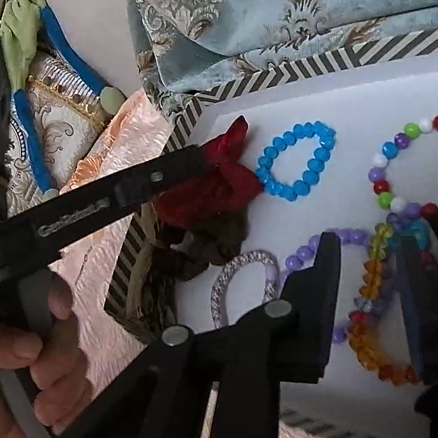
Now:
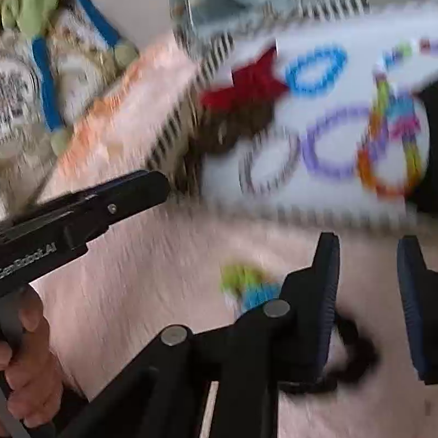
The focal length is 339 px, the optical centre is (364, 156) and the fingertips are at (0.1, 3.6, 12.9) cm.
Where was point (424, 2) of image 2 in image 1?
[434, 50]
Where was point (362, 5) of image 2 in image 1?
[350, 61]
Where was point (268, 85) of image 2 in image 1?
[238, 182]
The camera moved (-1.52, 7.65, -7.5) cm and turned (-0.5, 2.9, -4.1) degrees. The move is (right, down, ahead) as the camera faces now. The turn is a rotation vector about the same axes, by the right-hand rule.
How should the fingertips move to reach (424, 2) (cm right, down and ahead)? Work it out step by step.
Match in image 1: (434, 50)
Lens distortion: too large to triangulate
Depth ≈ 29.4 cm
Right of the camera ≈ 5.7 cm
Down from the camera ≈ -14.6 cm
Offset = (right, down, depth) − fingertips = (5.7, -14.6, 29.4) − (0.1, 3.6, 12.9) = (5.6, -18.2, 16.5) cm
Between the fingers? no
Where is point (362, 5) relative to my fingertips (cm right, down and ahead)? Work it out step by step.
Match in image 1: (350, 61)
Lens distortion: too large to triangulate
Depth ≈ 31.2 cm
Right of the camera ≈ -0.1 cm
Down from the camera ≈ -15.0 cm
Offset = (right, down, depth) − fingertips = (-0.1, -15.0, 31.2) − (0.1, 3.6, 12.9) = (-0.2, -18.6, 18.3) cm
Between the fingers? no
